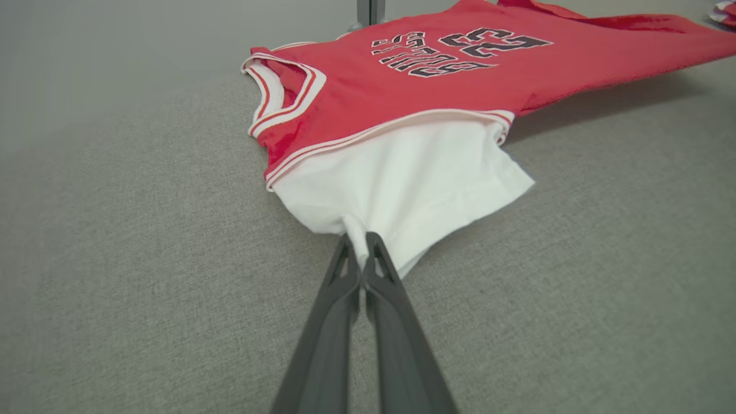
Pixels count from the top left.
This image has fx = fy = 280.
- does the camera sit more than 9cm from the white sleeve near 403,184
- Yep
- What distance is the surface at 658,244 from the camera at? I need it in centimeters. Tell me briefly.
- Approximately 17cm.
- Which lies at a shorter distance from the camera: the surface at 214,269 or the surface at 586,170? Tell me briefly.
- The surface at 214,269 is closer to the camera.
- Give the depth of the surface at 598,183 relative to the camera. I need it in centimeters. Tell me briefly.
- Somewhere near 19cm.
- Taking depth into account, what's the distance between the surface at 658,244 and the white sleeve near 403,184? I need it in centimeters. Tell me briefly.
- Around 17cm, point to point.
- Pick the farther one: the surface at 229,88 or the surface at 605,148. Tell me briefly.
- The surface at 229,88 is more distant.
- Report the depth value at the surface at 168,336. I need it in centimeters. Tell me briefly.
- It's 15cm away.
